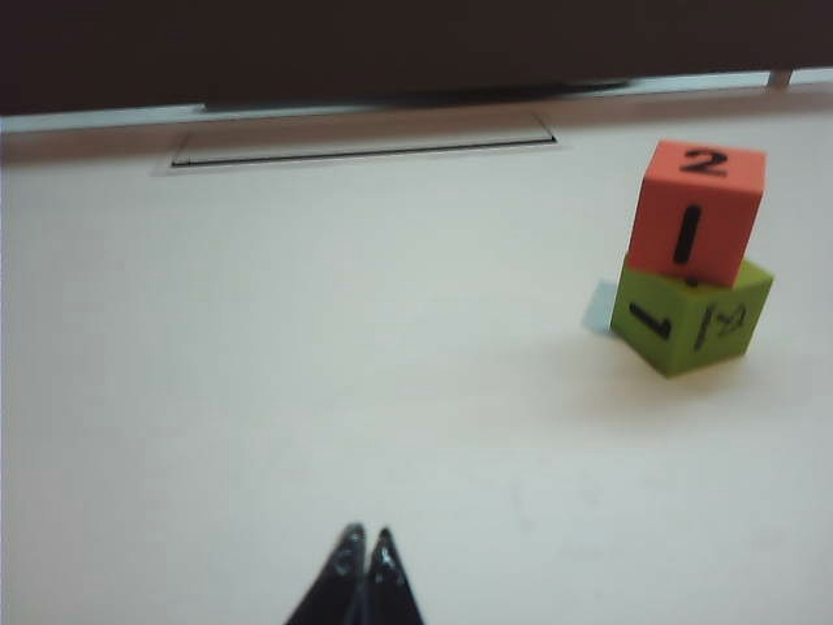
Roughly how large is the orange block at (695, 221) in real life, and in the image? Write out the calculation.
Actual size ≈ 6.7 cm
Edge pixels: (685, 276), (709, 145)
Size in the image = √((709 - 685)² + (276 - 145)²) = 133 px
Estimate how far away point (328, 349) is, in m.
0.337
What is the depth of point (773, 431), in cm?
27.7
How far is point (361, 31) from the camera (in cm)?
63.8
